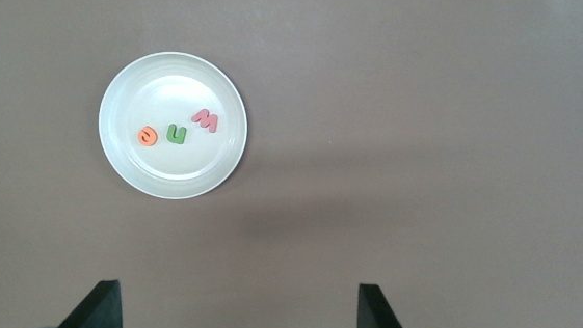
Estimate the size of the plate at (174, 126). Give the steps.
Physical size ≈ 19.8 cm
Edges: (99, 125), (246, 125)
Apparent size = 246 - 99 = 147 px
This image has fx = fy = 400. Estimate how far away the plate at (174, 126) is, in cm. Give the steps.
Distance from the camera = focal length * physical size / apparent size = 400 * 19.8 / 147 = 53.9 cm
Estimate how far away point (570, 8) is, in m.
0.531
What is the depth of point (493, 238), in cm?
57.5
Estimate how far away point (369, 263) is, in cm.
58.2
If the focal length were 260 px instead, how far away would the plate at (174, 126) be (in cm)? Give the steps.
Distance from the camera = focal length * physical size / apparent size = 260 * 19.8 / 147 = 35.0 cm
